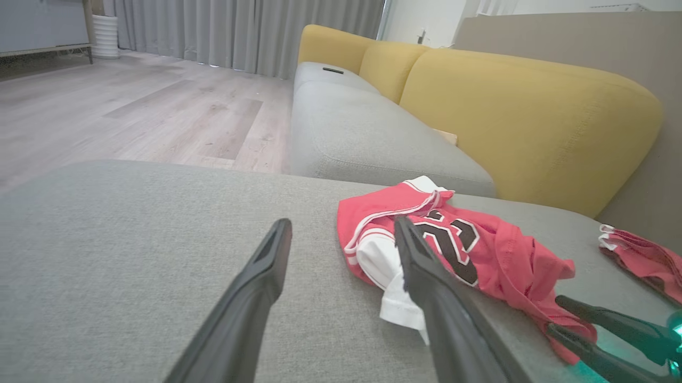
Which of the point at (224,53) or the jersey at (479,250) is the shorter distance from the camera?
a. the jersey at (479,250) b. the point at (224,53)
a

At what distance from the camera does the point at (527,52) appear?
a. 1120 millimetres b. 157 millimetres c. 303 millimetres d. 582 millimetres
a

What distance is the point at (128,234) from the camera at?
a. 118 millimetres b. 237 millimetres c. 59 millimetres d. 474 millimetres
b

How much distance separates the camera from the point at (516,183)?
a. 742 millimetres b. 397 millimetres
a

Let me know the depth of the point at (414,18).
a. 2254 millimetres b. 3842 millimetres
a

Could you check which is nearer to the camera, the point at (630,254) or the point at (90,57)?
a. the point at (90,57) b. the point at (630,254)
b

